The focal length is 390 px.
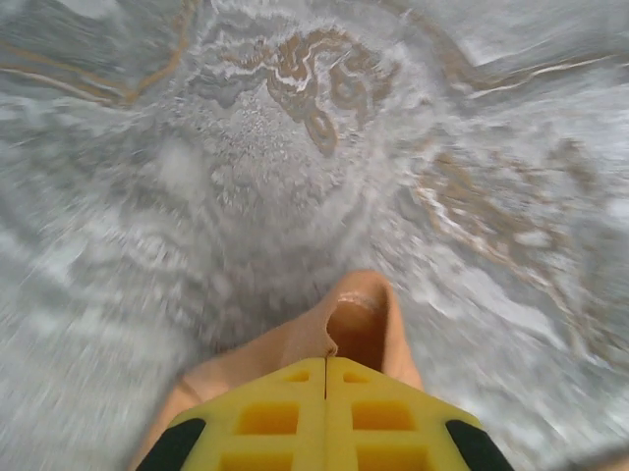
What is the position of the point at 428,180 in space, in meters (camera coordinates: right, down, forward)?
(0.047, -0.024, 0.166)

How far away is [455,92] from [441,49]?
19 millimetres

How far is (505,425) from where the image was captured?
7.16 inches

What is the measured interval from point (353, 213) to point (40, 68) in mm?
124

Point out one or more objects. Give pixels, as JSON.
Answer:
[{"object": "t-shirt", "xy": [359, 329]}]

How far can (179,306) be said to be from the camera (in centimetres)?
14.6

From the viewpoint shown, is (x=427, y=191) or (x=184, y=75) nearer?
(x=184, y=75)

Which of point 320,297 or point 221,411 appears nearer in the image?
point 221,411

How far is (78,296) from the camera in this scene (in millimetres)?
138

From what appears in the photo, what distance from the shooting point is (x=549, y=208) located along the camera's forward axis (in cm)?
18.1

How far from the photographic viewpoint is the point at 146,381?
0.145 metres

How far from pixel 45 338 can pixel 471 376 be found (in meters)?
0.175

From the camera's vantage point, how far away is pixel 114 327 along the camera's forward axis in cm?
14.2

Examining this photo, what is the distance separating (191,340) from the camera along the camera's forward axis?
0.485ft

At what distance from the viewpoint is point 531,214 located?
179 mm

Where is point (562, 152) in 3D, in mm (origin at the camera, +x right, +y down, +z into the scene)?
(115, -40, 181)

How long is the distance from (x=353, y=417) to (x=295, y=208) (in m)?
0.097

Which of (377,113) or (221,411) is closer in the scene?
(221,411)
